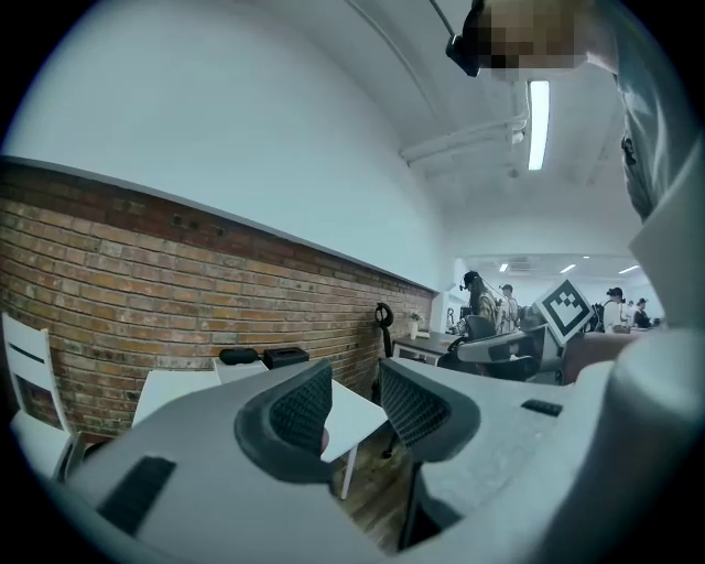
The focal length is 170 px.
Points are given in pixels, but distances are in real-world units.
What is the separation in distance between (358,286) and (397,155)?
146.0cm

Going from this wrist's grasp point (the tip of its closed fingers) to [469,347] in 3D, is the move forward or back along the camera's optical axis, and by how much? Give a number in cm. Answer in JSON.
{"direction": "forward", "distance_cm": 8.4}

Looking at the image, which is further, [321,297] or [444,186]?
[444,186]

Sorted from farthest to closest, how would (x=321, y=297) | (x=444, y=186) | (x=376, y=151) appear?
(x=444, y=186)
(x=376, y=151)
(x=321, y=297)

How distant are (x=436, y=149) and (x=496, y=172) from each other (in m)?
1.259

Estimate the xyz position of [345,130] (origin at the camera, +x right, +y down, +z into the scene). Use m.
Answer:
(-0.072, -1.050, 0.938)

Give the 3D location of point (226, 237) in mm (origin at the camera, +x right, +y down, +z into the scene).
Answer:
(-571, -186, 616)

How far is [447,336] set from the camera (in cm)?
216.1

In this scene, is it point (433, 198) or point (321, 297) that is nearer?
point (321, 297)

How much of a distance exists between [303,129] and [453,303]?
4.390 m

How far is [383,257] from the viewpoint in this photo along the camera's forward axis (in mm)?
1294

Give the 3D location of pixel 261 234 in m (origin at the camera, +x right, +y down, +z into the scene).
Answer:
(-0.460, -0.222, 0.737)

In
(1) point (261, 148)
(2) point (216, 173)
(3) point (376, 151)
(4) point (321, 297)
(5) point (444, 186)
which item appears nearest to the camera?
(2) point (216, 173)

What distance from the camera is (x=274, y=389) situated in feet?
0.230

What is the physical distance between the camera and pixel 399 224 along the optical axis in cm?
149.1

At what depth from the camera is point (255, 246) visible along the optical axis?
0.717m

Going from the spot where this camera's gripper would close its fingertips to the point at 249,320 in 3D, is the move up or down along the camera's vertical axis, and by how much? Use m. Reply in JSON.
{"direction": "down", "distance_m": 0.141}

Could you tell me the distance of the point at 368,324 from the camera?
138.6 cm

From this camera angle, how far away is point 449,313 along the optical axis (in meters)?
3.559

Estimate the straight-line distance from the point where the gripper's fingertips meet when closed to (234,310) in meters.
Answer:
0.781

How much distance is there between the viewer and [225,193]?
488 mm

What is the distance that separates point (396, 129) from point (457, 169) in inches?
43.40

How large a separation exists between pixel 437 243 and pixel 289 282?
2.483m

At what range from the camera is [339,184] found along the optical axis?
923 mm

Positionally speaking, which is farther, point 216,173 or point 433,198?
point 433,198

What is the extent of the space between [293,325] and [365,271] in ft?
2.313

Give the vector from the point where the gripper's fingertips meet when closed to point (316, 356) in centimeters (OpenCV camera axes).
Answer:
(-25.6, 44.1, 88.2)
